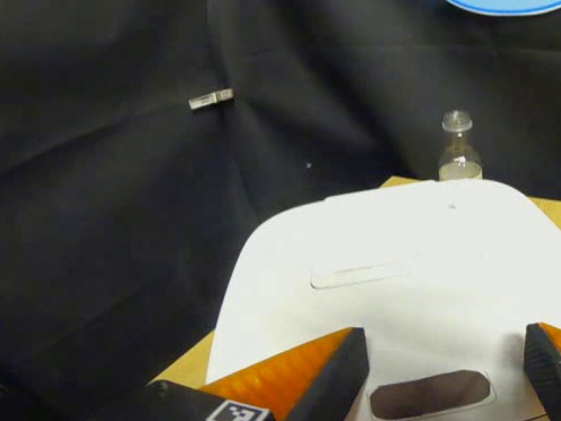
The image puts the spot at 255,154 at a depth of 0.909 m.
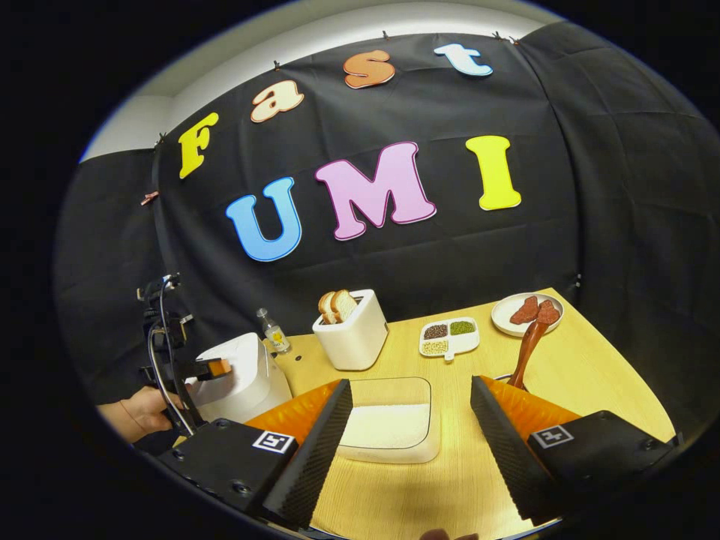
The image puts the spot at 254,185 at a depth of 0.813 m.
